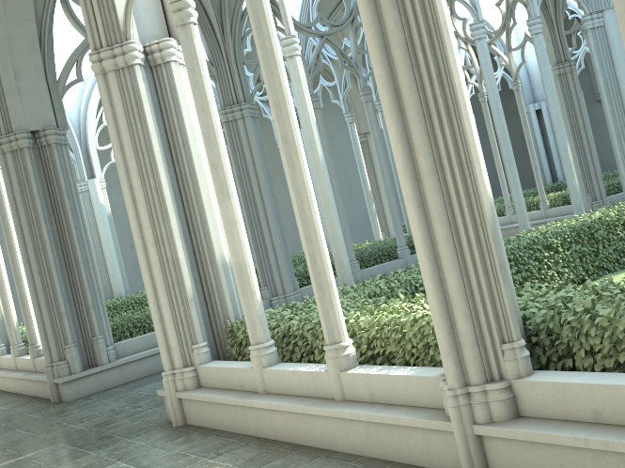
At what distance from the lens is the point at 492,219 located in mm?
5051

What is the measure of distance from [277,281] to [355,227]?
16.9 metres

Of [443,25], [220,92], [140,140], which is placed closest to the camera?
[443,25]

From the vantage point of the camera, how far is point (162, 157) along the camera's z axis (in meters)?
9.01

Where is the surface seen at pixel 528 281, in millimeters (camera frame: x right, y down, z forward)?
(2798, 618, 10661)

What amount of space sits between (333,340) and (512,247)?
448 cm

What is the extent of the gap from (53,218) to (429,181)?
925 cm

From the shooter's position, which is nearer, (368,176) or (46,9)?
(46,9)

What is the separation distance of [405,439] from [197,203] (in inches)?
166

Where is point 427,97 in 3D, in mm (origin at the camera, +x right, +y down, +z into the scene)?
(709, -847, 5093)

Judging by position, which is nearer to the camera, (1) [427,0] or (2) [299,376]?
(1) [427,0]

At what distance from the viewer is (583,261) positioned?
36.5 ft

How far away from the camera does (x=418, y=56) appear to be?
508 cm

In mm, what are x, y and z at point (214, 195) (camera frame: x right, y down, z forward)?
(-1098, -433, 9521)

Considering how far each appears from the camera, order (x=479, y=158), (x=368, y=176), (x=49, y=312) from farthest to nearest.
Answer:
1. (x=368, y=176)
2. (x=49, y=312)
3. (x=479, y=158)

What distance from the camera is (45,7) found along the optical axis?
13.1 meters

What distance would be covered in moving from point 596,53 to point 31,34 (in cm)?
904

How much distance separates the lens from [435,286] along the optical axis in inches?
202

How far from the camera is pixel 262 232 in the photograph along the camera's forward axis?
589 inches

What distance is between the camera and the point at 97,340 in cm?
1304

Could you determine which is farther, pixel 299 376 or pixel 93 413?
pixel 93 413

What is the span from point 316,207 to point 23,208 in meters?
7.51

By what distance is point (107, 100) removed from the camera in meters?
8.98
